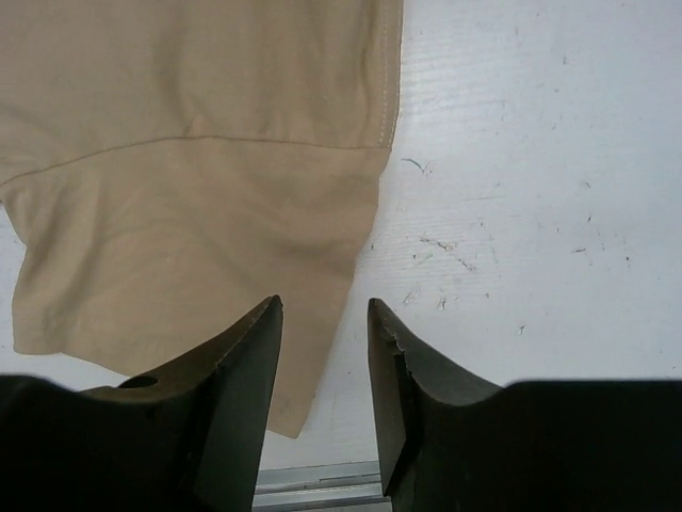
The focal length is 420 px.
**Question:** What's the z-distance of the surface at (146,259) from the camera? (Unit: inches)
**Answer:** 9.2 in

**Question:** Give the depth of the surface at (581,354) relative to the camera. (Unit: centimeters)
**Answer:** 25.4 cm

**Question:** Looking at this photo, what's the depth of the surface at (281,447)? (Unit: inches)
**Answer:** 10.5 in

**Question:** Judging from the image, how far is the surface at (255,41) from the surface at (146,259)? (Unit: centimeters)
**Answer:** 13.0 cm

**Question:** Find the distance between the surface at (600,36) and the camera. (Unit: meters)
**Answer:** 0.208 m

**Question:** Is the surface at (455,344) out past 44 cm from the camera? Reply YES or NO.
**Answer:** NO

